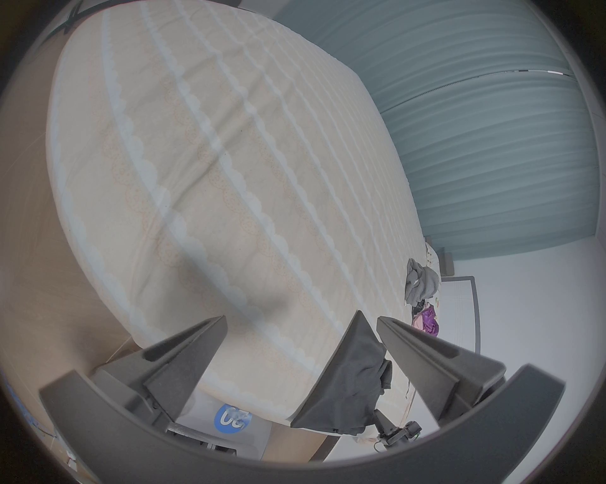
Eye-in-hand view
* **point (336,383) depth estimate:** 20.4cm
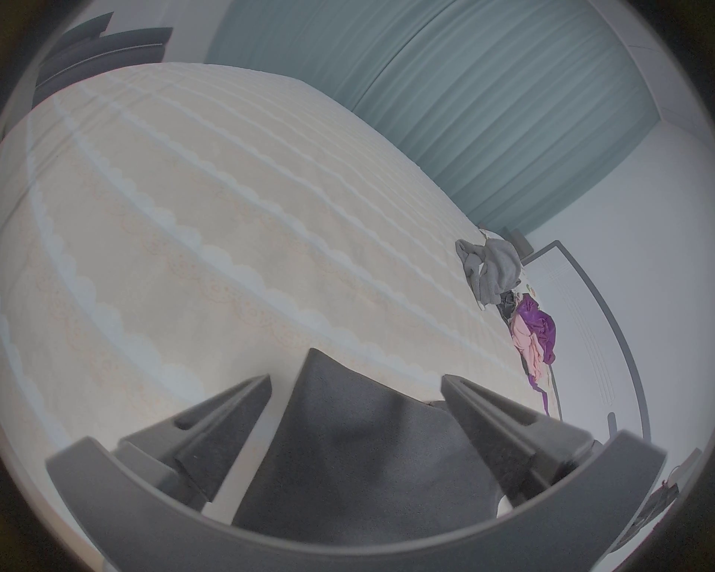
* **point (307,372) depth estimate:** 10.9cm
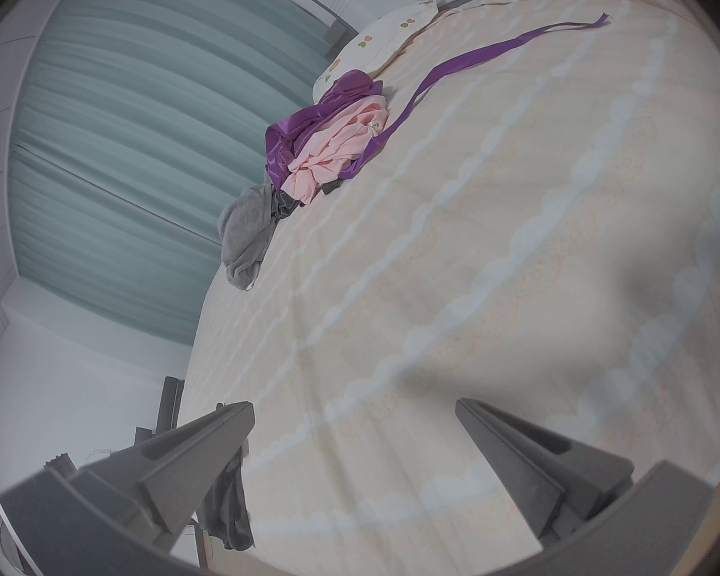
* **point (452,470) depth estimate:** 8.3cm
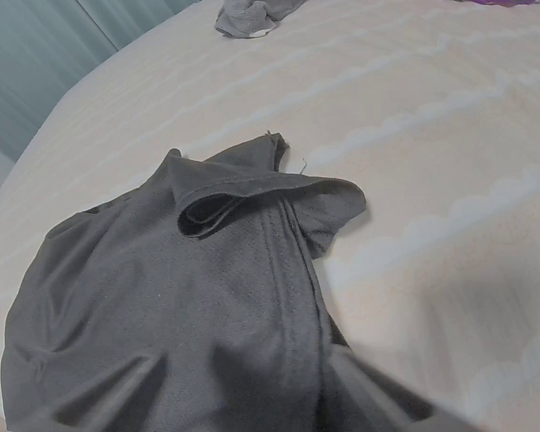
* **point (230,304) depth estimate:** 13.8cm
